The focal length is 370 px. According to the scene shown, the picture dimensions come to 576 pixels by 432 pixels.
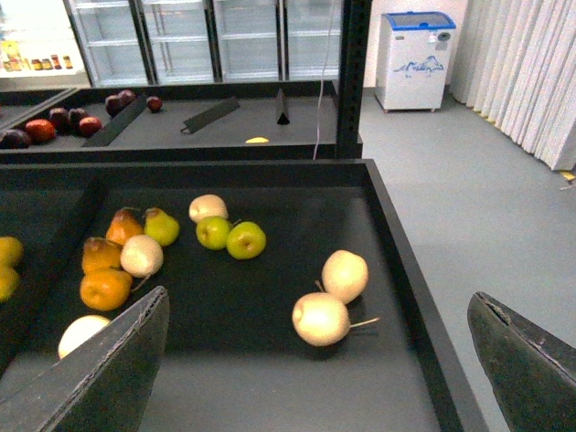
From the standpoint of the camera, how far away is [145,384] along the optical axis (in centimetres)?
8.5

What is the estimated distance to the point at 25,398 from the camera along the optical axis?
6.1 centimetres

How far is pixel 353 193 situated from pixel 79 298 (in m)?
0.678

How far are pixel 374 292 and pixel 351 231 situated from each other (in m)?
0.200

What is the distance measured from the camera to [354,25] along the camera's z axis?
2.647 ft

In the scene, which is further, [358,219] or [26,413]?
[358,219]

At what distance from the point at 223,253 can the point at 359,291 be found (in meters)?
0.305

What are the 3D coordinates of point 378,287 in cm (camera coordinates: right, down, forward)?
(16.6, 13.2, 66.9)

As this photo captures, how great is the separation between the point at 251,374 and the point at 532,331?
0.512 metres

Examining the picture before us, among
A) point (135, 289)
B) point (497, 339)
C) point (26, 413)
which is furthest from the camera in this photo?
point (135, 289)

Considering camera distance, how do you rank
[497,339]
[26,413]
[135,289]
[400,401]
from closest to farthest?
[26,413] < [497,339] < [400,401] < [135,289]

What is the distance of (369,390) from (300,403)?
0.099 m

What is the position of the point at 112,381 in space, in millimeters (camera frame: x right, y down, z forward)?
(-35, 33, 72)

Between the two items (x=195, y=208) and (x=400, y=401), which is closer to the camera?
(x=400, y=401)

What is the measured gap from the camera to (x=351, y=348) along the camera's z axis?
560 millimetres

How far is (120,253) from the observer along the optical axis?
70.5cm

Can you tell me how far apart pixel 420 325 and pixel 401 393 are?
0.101 m

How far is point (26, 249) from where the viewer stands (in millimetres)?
764

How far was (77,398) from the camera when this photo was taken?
6.3cm

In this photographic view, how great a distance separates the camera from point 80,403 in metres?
0.063

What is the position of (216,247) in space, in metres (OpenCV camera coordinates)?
(-0.149, 0.067, 0.758)

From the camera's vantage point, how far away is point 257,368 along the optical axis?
54.1 cm
